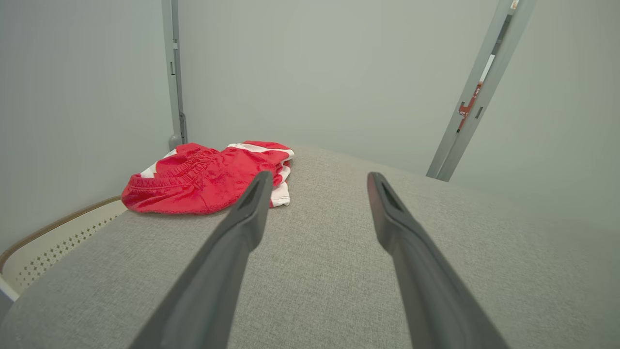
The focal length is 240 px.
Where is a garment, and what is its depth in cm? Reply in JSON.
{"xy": [196, 181], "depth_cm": 33.6}
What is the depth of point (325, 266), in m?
0.257
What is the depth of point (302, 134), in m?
0.862
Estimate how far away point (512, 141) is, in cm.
69.0
